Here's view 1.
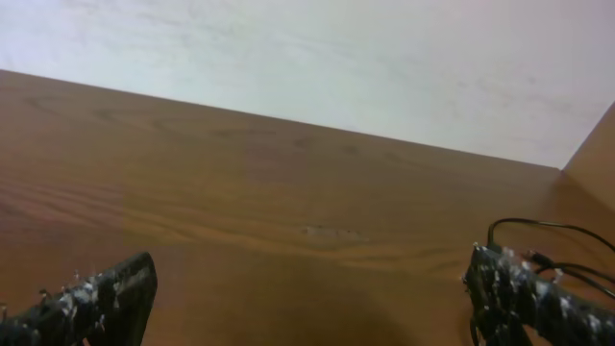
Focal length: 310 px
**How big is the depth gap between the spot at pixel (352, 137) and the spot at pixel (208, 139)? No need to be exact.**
108 mm

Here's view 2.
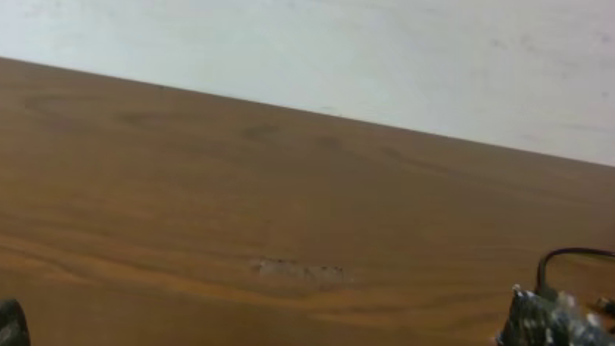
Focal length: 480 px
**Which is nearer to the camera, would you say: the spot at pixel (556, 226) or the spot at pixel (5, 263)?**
the spot at pixel (5, 263)

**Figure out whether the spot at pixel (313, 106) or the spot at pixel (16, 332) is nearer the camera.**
the spot at pixel (16, 332)

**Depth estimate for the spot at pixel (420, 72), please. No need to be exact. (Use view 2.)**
609 mm

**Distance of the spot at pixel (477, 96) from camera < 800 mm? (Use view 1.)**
yes

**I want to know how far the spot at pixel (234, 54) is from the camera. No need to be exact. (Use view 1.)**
542 mm

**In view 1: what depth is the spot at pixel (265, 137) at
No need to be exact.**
536 mm

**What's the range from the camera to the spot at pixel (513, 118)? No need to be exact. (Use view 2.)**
653 mm

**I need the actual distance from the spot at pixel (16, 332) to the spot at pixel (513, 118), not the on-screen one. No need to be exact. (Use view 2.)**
661 mm

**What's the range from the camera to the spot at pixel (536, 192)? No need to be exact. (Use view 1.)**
549 mm

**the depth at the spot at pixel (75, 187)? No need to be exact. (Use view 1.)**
351 mm

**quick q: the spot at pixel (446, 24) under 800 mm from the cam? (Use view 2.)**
yes

